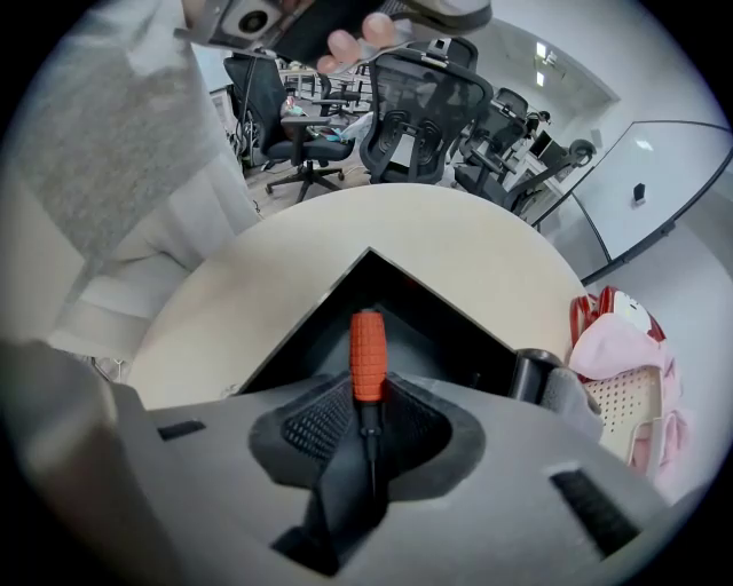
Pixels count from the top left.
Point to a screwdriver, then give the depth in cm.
(367,354), 11.4 centimetres
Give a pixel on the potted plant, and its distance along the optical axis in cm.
There isn't a potted plant in this view.
